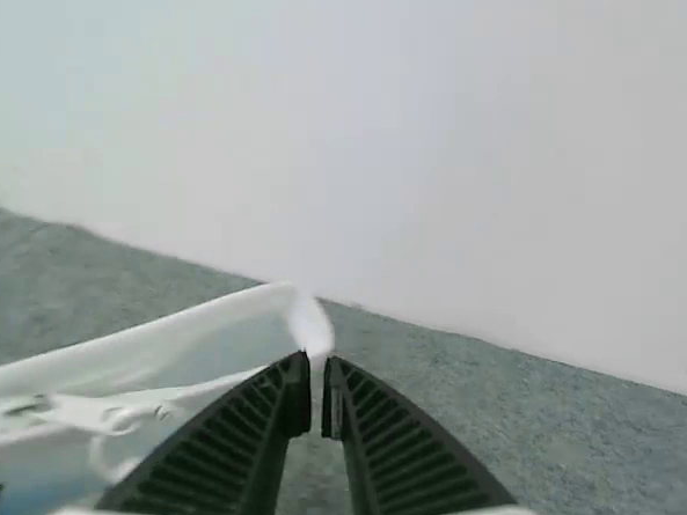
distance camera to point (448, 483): 3.4 in
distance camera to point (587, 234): 16.9 in
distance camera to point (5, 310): 15.9 in
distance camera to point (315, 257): 19.6 in
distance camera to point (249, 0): 16.3 in
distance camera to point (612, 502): 14.0 in
